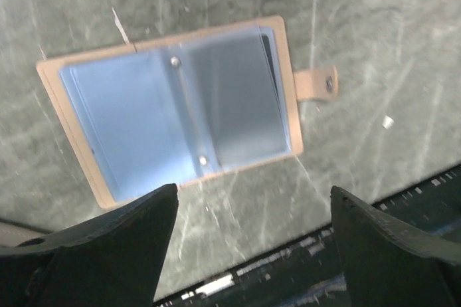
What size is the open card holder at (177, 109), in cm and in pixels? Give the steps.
Actual size ≈ 16.2 cm
Edges: (68, 137), (292, 72)
Apparent size = √((292 − 68)² + (137 − 72)²) = 233 px
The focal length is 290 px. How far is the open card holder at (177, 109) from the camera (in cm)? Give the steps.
Distance from the camera = focal length × actual size / apparent size = 290 × 16.2 / 233 = 20.2 cm
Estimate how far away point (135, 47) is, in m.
0.18
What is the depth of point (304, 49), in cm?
21.3
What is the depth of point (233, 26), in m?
0.20
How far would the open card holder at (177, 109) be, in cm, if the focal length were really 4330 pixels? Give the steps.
Distance from the camera = focal length × actual size / apparent size = 4330 × 16.2 / 233 = 301.1 cm
